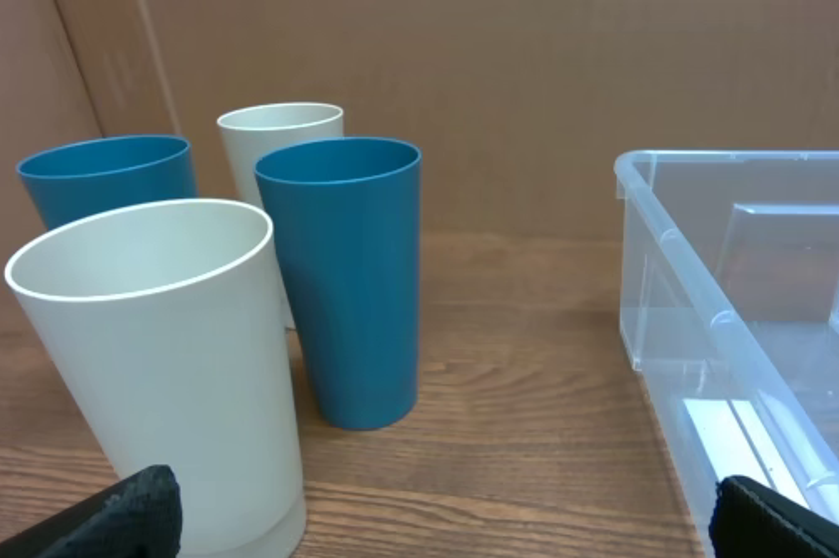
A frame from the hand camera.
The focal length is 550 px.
Q1. What's the white cup at x=191, y=376's width? Report lengths in metres. Digits only.
A1. 0.078

Q2. What is the longest measurement of the white cup at x=191, y=376? Report lengths in metres. Digits only.
A2. 0.175

Q3. Estimate the real-world distance between the blue cup at x=340, y=182 and the container at x=804, y=274. Report lengths in metres. Digits only.
A3. 0.363

